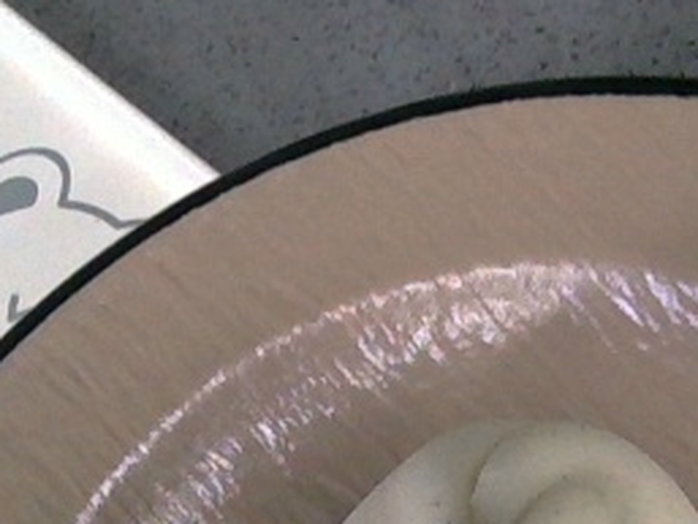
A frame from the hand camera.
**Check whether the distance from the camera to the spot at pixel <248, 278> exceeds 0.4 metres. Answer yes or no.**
no

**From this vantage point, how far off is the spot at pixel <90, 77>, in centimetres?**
About 29.7 centimetres from the camera.

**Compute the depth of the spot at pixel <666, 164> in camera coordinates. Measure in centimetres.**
That's 16.6 centimetres.

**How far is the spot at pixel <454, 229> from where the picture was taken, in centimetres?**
It's roughly 18.1 centimetres from the lens.

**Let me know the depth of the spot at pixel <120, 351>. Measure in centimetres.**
It's 18.6 centimetres away.

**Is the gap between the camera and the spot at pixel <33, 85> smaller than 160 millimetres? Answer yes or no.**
no

